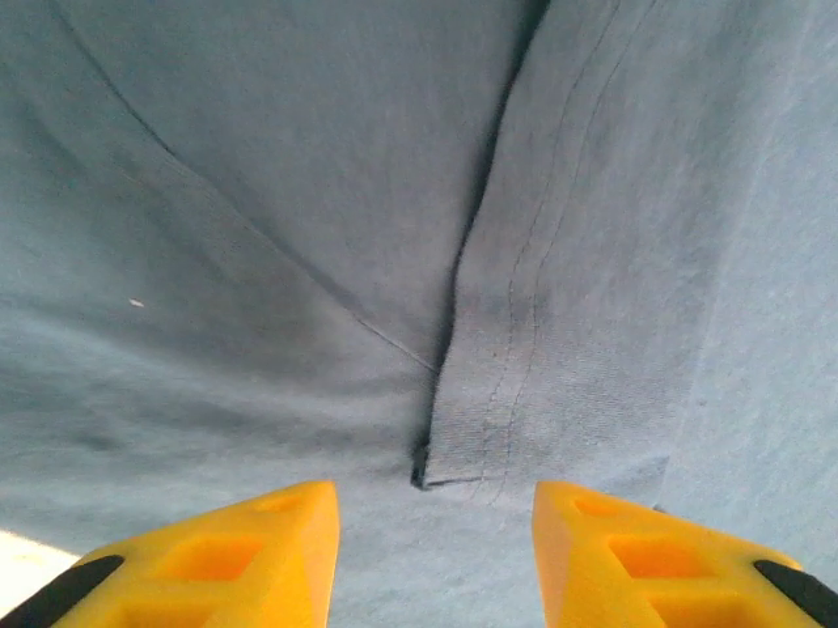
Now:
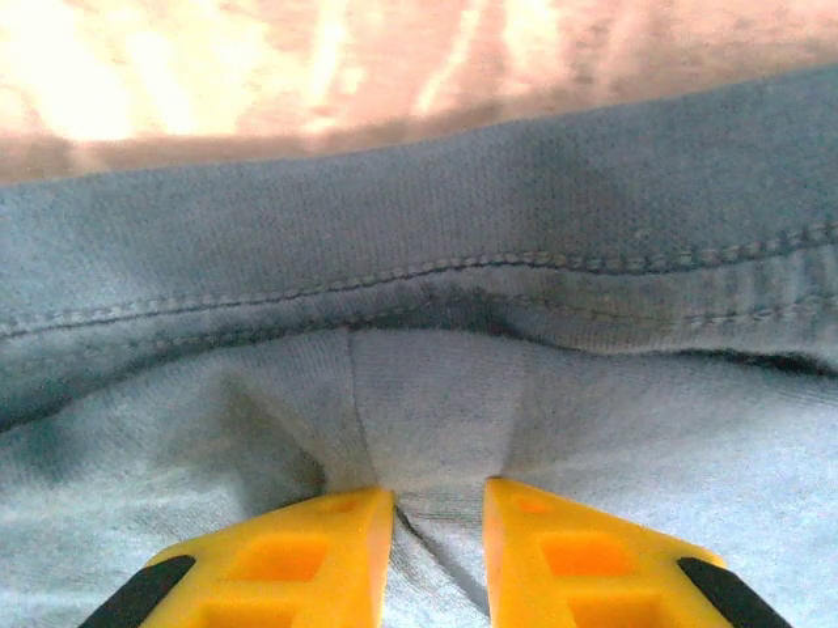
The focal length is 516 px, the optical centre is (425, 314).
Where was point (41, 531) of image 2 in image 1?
out of view
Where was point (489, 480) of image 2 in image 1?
moved
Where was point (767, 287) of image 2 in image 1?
out of view
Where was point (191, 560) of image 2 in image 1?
on the gripper
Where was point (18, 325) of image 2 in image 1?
out of view
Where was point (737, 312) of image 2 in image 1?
out of view
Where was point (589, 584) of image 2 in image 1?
on the gripper
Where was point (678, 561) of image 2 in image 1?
on the gripper
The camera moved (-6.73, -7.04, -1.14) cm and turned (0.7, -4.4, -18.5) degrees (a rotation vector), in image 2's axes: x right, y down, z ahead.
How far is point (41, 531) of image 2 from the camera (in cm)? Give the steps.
In image 1: out of view, so can't triangulate
Estimated depth ≈ 9.1 cm
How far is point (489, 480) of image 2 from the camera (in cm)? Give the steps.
In image 1: it moved, so can't triangulate
Estimated depth ≈ 8.6 cm
